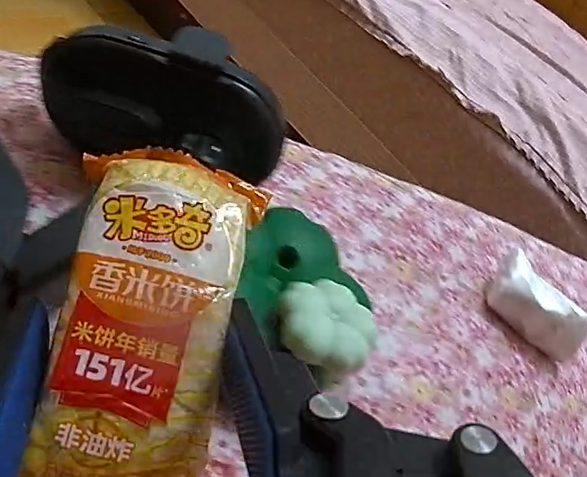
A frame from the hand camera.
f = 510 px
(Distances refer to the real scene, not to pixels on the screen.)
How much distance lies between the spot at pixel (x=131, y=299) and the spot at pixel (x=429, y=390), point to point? 0.165 metres
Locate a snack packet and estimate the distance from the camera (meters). (x=141, y=338), 0.099 metres
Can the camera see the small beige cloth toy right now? Nope
